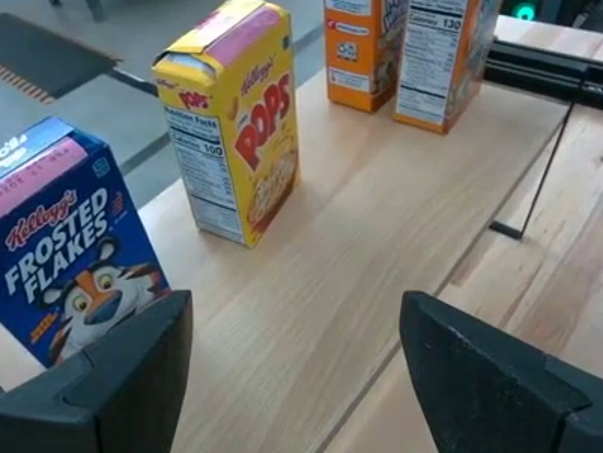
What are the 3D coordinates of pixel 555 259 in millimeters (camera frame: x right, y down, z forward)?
(232, 30, 467)

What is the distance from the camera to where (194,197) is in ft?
0.956

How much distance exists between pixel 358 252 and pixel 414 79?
13.6 cm

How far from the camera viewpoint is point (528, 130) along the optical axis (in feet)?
1.199

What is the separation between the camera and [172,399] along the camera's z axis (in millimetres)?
86

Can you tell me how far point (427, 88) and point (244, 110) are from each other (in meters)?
0.158

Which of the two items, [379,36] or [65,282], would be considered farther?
[379,36]

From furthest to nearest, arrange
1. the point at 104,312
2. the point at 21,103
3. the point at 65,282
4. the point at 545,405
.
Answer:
the point at 21,103 → the point at 104,312 → the point at 65,282 → the point at 545,405

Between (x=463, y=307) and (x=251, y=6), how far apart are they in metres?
0.311

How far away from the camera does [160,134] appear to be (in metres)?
2.150

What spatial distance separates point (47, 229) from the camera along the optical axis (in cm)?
18.1

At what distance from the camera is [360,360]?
25.0cm

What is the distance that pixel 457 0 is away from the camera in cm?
29.9

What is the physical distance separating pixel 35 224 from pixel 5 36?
3648 millimetres

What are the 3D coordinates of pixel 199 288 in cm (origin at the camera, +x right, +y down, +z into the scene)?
(-6.1, 3.7, 28.6)

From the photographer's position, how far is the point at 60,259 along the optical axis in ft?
0.630

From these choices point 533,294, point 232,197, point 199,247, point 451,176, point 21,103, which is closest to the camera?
point 232,197

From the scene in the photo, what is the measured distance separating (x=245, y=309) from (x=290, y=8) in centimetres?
303.5

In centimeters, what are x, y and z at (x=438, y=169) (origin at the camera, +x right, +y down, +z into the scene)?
(9.3, -3.9, 34.4)

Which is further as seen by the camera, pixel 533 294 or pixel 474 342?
pixel 533 294

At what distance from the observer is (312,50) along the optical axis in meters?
2.643

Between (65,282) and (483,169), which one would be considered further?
(483,169)

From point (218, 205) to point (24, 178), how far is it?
12.6 cm
